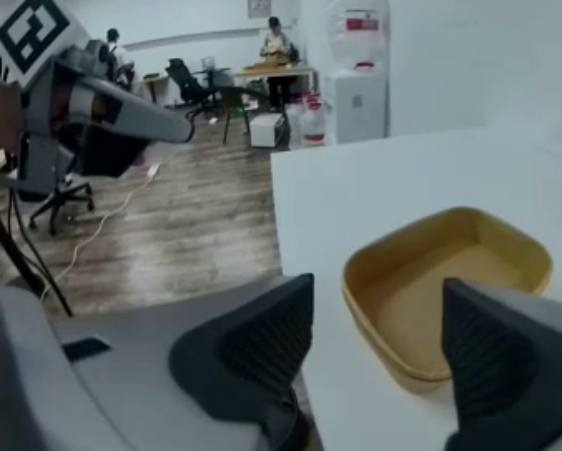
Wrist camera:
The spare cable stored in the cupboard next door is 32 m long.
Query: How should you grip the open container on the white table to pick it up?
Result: Gently pinch one side wall
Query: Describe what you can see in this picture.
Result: Dark gripper fingers are in front of a white table holding an empty yellowish-brown container, with a wood-look floor, chairs, a water dispenser and people in the room behind.
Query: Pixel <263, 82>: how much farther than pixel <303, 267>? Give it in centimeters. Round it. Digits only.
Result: 366
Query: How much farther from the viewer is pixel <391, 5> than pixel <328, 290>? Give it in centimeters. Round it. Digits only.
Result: 54
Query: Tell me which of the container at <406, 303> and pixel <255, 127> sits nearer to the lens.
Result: container at <406, 303>
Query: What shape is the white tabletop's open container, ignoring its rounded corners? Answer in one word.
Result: Rectangular
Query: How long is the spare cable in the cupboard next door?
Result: 32 m
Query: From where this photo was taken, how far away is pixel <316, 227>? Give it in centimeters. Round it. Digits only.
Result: 32
